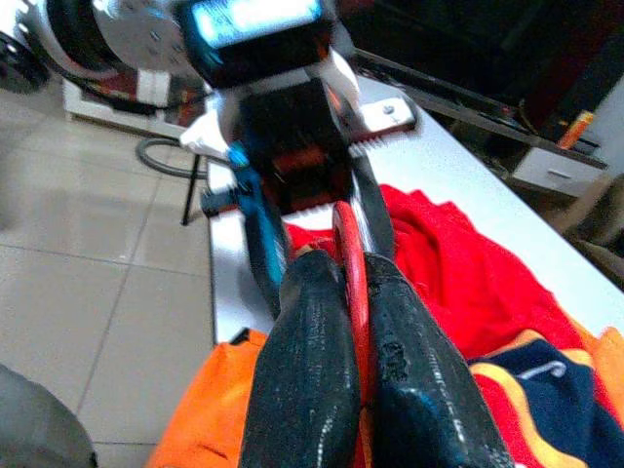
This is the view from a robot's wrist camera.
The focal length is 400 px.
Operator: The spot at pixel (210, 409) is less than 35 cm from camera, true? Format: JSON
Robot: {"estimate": true}
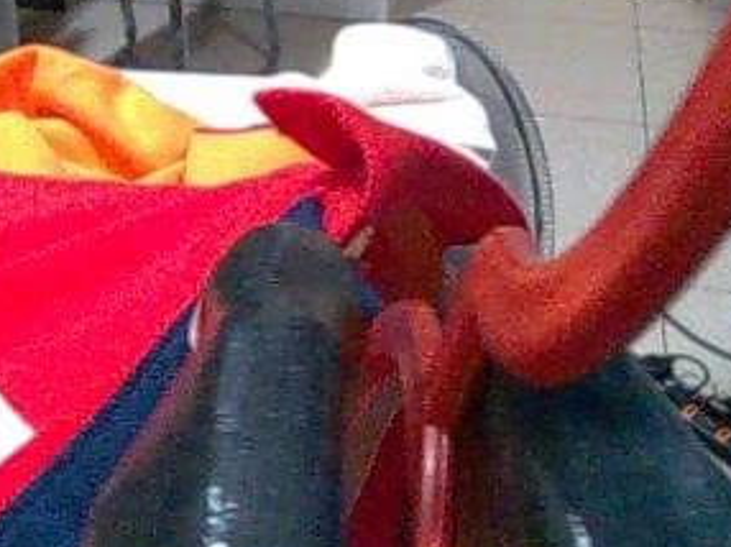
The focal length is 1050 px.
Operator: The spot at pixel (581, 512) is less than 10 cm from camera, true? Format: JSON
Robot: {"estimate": true}
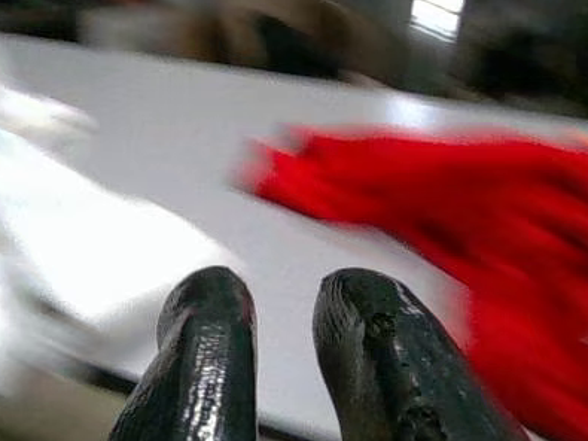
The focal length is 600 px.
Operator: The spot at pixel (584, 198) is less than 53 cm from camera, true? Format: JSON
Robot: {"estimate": true}
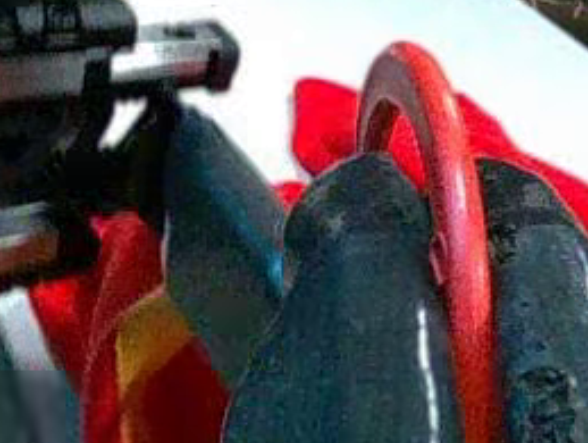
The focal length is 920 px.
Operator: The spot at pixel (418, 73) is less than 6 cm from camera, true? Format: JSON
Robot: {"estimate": false}
